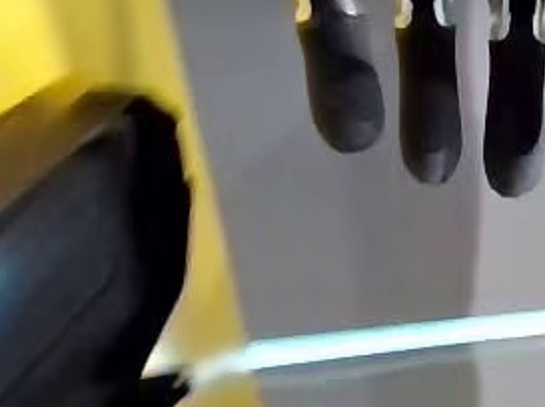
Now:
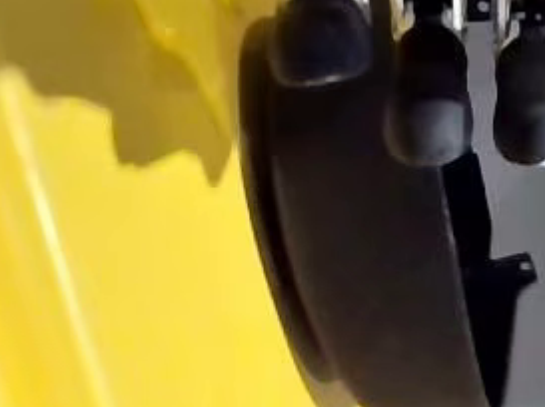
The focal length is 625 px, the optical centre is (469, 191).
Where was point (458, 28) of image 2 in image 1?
on the gripper
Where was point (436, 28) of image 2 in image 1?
on the gripper
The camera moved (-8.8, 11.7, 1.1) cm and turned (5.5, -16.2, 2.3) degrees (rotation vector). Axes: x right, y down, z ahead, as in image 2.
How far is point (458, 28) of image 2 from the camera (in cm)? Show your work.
Same point in image 1: it moves with the camera, so can't triangulate
Depth by eye ≈ 12.5 cm
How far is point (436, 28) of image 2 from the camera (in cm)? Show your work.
Same point in image 1: it moves with the camera, so can't triangulate
Depth by eye ≈ 12.1 cm
